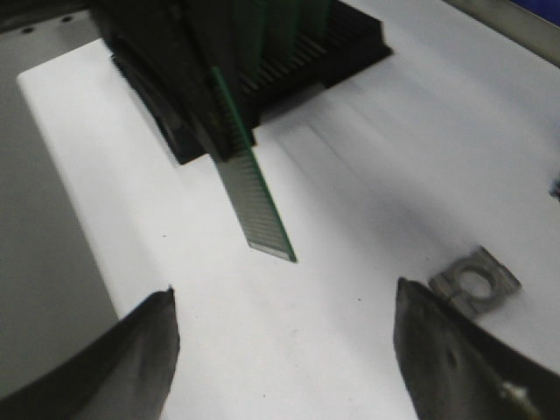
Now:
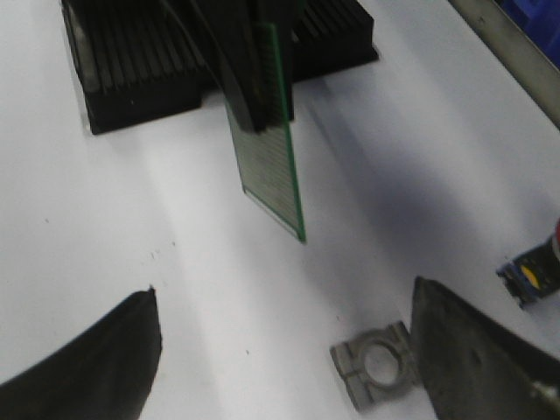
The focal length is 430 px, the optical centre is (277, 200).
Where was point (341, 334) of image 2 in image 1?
[435, 268]
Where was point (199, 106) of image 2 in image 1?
[259, 123]
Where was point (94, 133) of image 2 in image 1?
[181, 163]
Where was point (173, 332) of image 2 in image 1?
[295, 298]
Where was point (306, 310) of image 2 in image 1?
[398, 258]
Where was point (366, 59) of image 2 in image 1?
[383, 55]
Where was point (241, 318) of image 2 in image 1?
[346, 276]
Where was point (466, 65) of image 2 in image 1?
[469, 39]
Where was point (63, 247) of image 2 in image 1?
[185, 255]
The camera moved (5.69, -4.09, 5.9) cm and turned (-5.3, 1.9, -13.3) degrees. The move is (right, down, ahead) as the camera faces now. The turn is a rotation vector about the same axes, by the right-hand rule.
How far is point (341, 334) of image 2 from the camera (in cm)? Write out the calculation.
Same point in image 1: (435, 268)
Lens distortion: small
Corrected for the turn = (435, 268) rotated by (5.3, -1.9, 13.3) degrees = (402, 259)
Shift in y = 259 - 334 = -75 px
Pixels from centre = 259 - 200 = 59 px
Depth = (focal length * move down - pixels from centre * move ahead) / shift = (430 * (-4.09) - 59 * 5.9) / (-75) = (-1758.7 - 348.1) / (-75) = -2106.8 / (-75) = 28.1 cm
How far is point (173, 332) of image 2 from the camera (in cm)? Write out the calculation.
Same point in image 1: (295, 298)
Lens distortion: small
Corrected for the turn = (295, 298) rotated by (5.3, -1.9, 13.3) degrees = (263, 257)
Shift in x = 263 - 173 = 90 px
Pixels from centre = 263 - 277 = -14 px
Depth = (focal length * move right - pixels from centre * move ahead) / shift = (430 * 5.69 - (-14) * 5.9) / 90 = (2446.7 - (-82.6)) / 90 = 2529.3 / 90 = 28.1 cm
